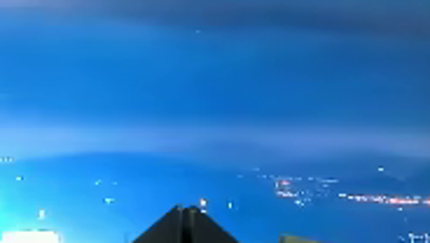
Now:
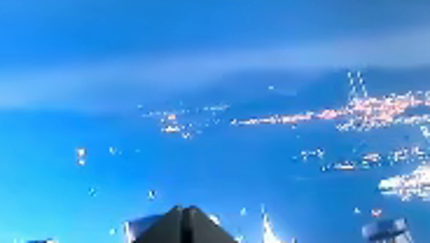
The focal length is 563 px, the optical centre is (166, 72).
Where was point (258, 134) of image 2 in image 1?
[366, 209]
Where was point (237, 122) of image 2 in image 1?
[346, 197]
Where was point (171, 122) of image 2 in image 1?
[284, 188]
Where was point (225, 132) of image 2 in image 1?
[334, 204]
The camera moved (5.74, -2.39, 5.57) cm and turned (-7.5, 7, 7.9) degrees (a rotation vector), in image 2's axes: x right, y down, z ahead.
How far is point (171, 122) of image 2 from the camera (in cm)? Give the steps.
Same point in image 1: (284, 188)
Lens distortion: small
Corrected for the turn = (284, 188) rotated by (7.5, -7, -7.9) degrees = (222, 100)
Shift in x = 222 - 171 = 51 px
Pixels from centre = 222 - 166 = 56 px
Depth = (focal length · move right - pixels from centre · move ahead) / shift = (563 · 5.74 - 56 · 5.57) / 51 = (3231.62 - 311.92) / 51 = 2919.7 / 51 = 57.2 cm
